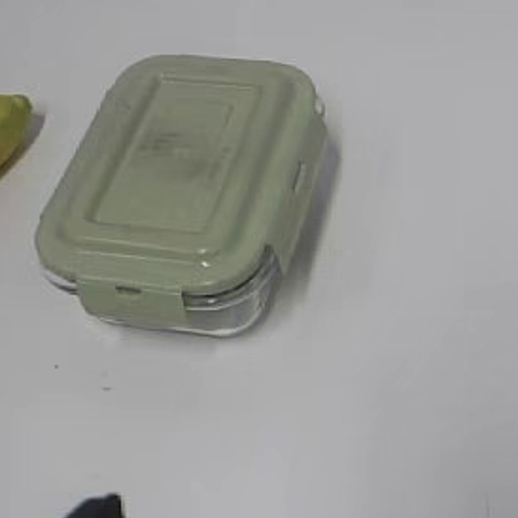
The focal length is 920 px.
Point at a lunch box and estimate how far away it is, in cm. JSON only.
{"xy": [182, 193], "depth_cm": 39.5}
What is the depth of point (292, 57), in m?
0.539
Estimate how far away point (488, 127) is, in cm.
49.5
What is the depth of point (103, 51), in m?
0.553
